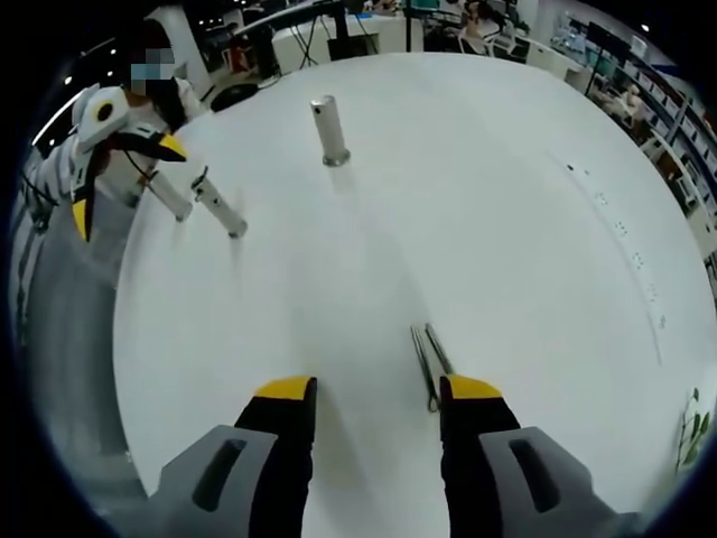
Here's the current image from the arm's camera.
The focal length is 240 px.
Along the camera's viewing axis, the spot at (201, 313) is 5.9 inches out.
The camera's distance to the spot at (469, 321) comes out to 5.3 inches.
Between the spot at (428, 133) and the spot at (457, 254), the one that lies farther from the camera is the spot at (428, 133).
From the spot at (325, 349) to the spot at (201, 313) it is 4.3 inches.
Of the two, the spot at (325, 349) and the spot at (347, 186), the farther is the spot at (347, 186).
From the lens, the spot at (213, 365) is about 5.3 inches away.
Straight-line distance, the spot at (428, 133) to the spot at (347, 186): 4.4 inches.
